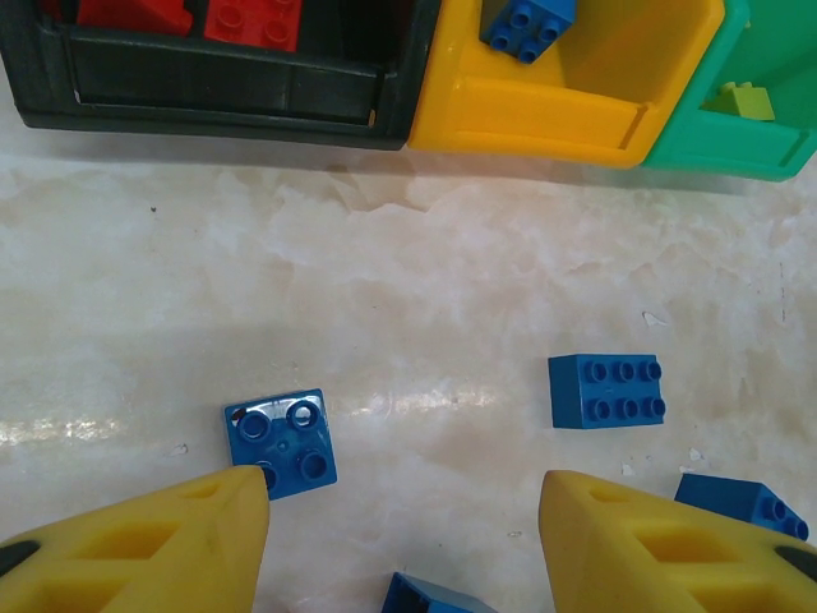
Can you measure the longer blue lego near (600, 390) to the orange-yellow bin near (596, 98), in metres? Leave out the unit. 0.123
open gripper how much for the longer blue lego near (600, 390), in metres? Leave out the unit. 0.032
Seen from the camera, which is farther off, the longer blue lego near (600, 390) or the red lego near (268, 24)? longer blue lego
